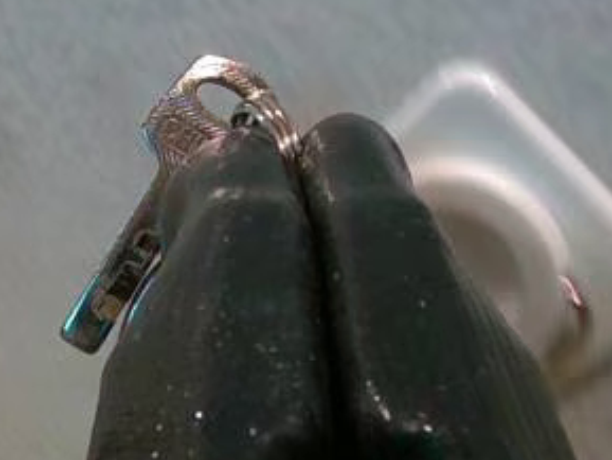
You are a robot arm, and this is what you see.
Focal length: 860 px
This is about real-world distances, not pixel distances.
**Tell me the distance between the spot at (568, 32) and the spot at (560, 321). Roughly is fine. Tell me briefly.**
Best guess: 4 cm.

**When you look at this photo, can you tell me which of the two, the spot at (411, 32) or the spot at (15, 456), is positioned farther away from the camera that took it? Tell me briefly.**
My answer is the spot at (15, 456).

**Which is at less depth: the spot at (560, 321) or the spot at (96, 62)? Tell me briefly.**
I'd say the spot at (560, 321).

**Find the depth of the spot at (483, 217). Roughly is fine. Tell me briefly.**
Somewhere near 11 cm.

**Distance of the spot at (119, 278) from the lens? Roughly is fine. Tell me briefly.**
Depth: 11 cm.

